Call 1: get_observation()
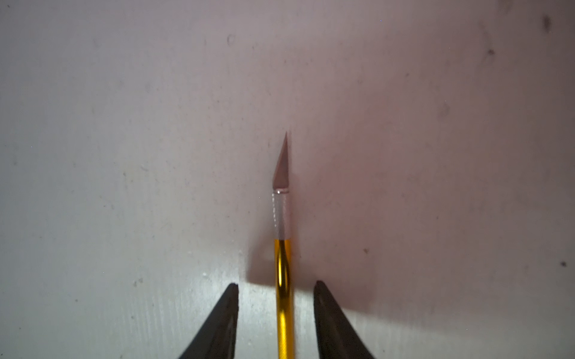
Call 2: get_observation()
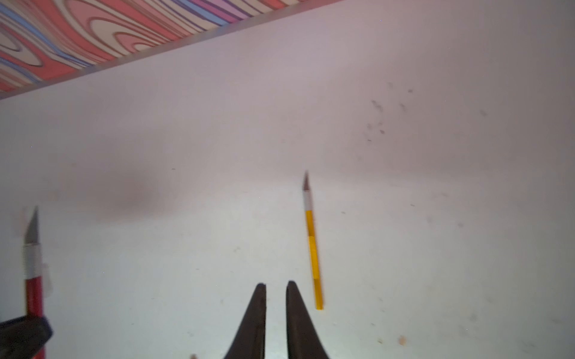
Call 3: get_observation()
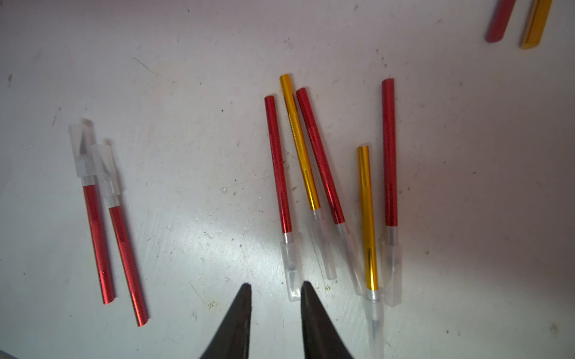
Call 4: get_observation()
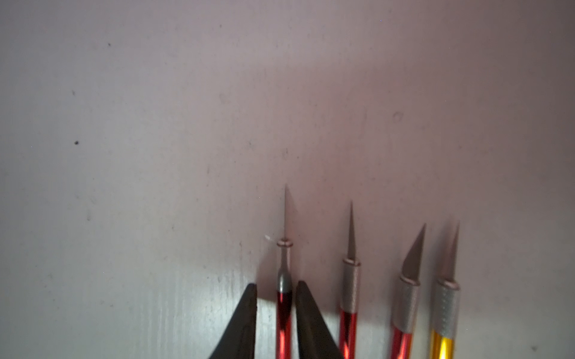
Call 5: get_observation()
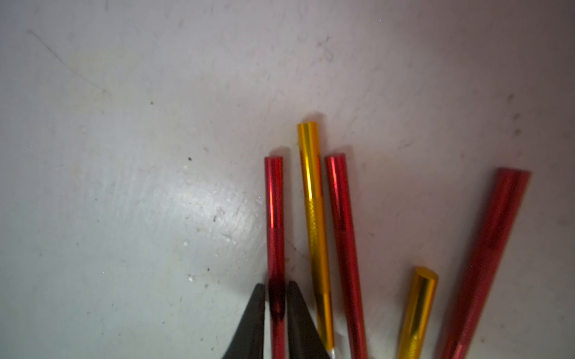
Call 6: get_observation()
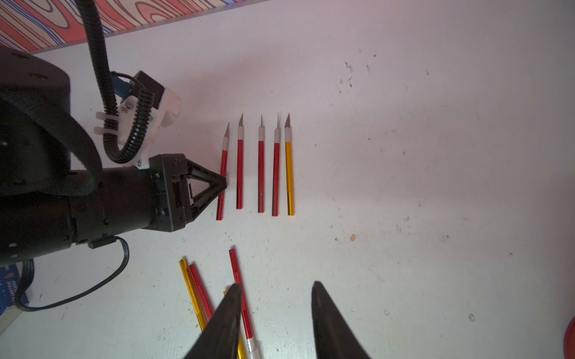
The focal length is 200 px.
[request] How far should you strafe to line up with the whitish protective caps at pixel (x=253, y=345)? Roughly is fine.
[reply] Left by 3 cm
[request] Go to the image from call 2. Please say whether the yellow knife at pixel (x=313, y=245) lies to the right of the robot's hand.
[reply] Yes
